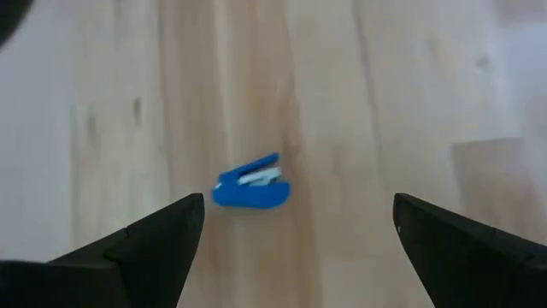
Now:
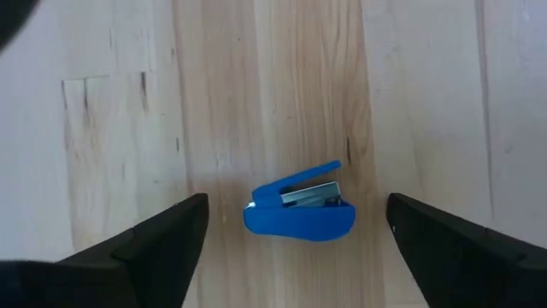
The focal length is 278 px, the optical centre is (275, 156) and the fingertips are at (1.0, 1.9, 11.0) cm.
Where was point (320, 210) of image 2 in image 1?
[266, 187]
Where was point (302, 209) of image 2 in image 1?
[254, 187]
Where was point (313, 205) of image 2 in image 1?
[262, 184]
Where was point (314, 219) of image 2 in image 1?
[262, 193]
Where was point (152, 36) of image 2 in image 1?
[144, 73]
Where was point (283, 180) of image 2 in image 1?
[240, 168]
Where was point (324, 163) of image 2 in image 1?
[269, 155]
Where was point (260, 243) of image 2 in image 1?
[224, 212]
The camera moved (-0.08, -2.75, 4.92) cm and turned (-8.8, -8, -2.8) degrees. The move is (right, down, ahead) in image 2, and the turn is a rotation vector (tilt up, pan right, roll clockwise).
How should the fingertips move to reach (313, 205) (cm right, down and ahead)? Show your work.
Same point in image 1: (262, 184)
Lens distortion: small
With the camera's turn undone = (262, 184) rotated by (8.8, 8, 2.8) degrees = (301, 141)
Parallax in y = 141 - 205 = -64 px
Pixels from centre = 141 - 156 = -15 px
Depth = (focal length * move down - pixels from centre * move ahead) / parallax = (278 * (-2.75) - (-15) * 4.92) / (-64) = (-764.5 - (-73.8)) / (-64) = -690.7 / (-64) = 10.8 cm
Right of the camera = (x - centre x) * depth / focal length = (313 - 275) * 10.8 / 278 = 1.5 cm
Down from the camera = (y - centre y) * depth / focal length = (205 - 156) * 10.8 / 278 = 1.9 cm
From the fingertips = (right, down, depth) - fingertips = (1.5, 1.9, 10.8) - (1.0, 1.9, 11.0) = (0.5, 0.0, -0.2) cm
Between the fingers? yes
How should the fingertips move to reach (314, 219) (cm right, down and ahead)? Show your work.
Same point in image 1: (262, 193)
Lens distortion: small
With the camera's turn undone = (262, 193) rotated by (8.8, 8, 2.8) degrees = (300, 150)
Parallax in y = 150 - 219 = -69 px
Pixels from centre = 150 - 156 = -6 px
Depth = (focal length * move down - pixels from centre * move ahead) / parallax = (278 * (-2.75) - (-6) * 4.92) / (-69) = (-764.5 - (-29.52)) / (-69) = -734.98 / (-69) = 10.7 cm
Right of the camera = (x - centre x) * depth / focal length = (314 - 275) * 10.7 / 278 = 1.5 cm
Down from the camera = (y - centre y) * depth / focal length = (219 - 156) * 10.7 / 278 = 2.4 cm
From the fingertips = (right, down, depth) - fingertips = (1.5, 2.4, 10.7) - (1.0, 1.9, 11.0) = (0.5, 0.5, -0.3) cm
Between the fingers? yes
